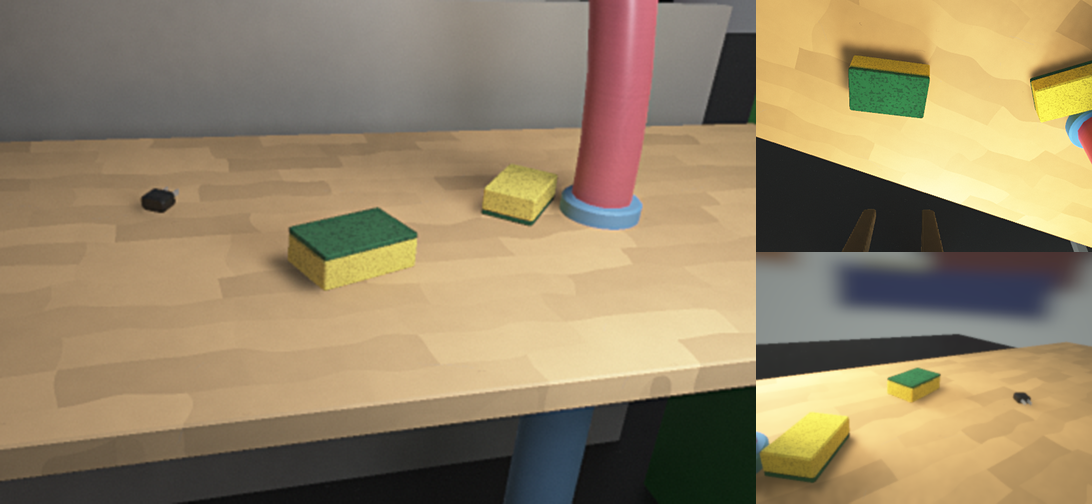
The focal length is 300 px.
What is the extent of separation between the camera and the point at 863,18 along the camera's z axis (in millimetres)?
377

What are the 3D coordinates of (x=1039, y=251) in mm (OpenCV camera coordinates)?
(882, 954, 2306)

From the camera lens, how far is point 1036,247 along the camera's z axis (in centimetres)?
226.2

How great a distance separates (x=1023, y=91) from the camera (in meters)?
0.443

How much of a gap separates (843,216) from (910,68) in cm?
185.6

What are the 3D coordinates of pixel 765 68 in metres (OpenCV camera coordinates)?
(-0.222, -0.080, 0.426)

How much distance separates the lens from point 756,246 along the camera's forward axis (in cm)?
234.4

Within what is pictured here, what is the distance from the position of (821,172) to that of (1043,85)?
1.567 m

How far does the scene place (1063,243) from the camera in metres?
2.222

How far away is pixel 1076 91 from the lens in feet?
1.322

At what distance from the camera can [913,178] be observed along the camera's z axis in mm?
576

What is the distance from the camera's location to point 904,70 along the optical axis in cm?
39.4

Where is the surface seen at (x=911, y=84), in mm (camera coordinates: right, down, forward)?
(-16, -54, 395)

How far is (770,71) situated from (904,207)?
1.654 metres

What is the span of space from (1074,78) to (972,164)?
0.749ft

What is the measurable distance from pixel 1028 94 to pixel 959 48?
0.129 meters

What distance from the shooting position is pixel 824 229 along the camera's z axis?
7.080 feet
